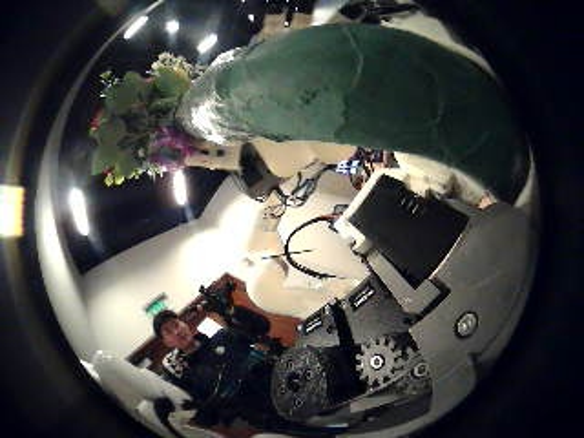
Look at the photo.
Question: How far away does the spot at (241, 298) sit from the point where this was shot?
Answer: 1.5 m

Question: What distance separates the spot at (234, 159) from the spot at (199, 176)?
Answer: 2.9 m

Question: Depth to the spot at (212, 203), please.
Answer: 2.5 m

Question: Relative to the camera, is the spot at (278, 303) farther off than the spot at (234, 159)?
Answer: yes

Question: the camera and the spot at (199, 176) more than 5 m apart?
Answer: no

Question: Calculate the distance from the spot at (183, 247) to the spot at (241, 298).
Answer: 1.2 m

